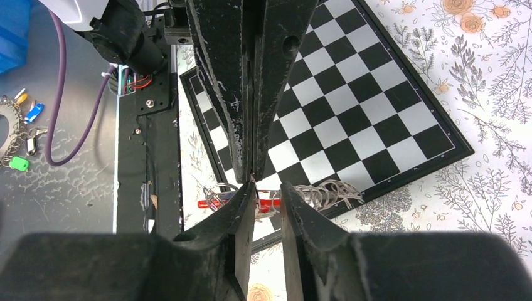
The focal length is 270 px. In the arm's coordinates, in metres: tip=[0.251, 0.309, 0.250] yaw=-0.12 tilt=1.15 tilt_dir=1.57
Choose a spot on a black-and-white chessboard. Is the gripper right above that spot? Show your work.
Black-and-white chessboard: at (364, 132)
Where the gripper would land: (313, 211)
Gap right in the image ≈ 0.075 m
Gap up in the image ≈ 0.102 m
Image right, in the arm's axes = (cos(yaw), sin(yaw)) = (cos(-0.12), sin(-0.12)) = (0.993, -0.120)
Image up, in the arm's axes = (-sin(yaw), cos(yaw)) = (0.120, 0.993)
Move = gap right × image right + gap up × image up = 0.075 × (0.993, -0.120) + 0.102 × (0.120, 0.993) = (0.087, 0.092) m
New position = tip + move = (0.251, 0.309) + (0.087, 0.092) = (0.338, 0.401) m
Length of the move = √(0.087² + 0.092²) = 0.127 m
Lined up (within 0.02 m)? 0.127 ≥ 0.02, so no
